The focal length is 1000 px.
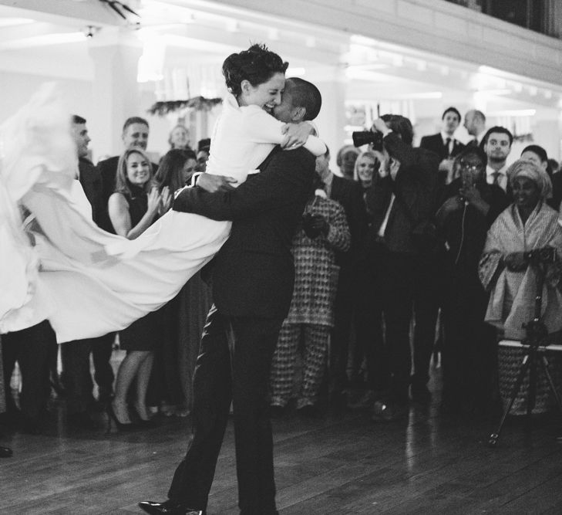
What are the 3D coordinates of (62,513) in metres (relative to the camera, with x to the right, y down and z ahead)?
(-0.86, 1.01, 3.93)

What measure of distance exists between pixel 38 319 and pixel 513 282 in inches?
123

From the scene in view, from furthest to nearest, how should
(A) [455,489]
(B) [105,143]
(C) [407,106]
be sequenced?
(C) [407,106]
(B) [105,143]
(A) [455,489]

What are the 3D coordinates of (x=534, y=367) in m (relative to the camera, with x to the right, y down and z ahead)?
(1.36, 0.59, 5.36)

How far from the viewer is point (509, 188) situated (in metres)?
6.14

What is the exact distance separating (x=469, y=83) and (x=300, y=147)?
12.2m

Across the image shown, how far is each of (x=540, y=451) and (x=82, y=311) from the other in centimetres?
260

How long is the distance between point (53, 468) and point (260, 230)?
72.0 inches

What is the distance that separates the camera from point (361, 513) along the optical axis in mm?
3951

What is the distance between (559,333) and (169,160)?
8.32 ft

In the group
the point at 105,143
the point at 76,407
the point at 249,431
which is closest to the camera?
the point at 249,431

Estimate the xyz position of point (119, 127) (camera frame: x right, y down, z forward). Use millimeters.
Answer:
(-1592, -1273, 9789)

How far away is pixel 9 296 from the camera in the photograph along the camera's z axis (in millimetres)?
3297

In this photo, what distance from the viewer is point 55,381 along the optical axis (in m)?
6.63

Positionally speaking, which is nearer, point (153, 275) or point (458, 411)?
point (153, 275)

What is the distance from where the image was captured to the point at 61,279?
3609 mm

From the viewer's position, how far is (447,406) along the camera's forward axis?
20.1 ft

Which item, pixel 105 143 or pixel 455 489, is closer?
pixel 455 489

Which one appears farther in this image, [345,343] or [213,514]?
[345,343]

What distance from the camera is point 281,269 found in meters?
3.60

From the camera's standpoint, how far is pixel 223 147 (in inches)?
139

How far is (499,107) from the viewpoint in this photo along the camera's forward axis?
59.5 feet

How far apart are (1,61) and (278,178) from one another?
1272 cm
